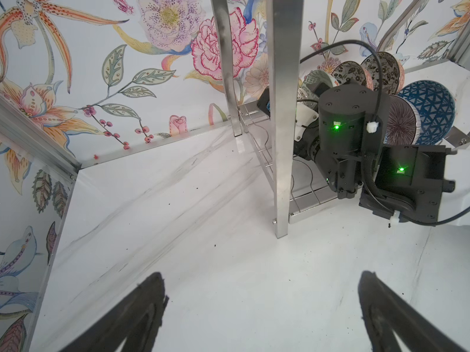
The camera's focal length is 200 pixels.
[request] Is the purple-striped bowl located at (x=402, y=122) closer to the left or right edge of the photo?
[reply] Right.
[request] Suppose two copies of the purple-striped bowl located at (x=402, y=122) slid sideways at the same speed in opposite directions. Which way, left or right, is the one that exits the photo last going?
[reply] Left.
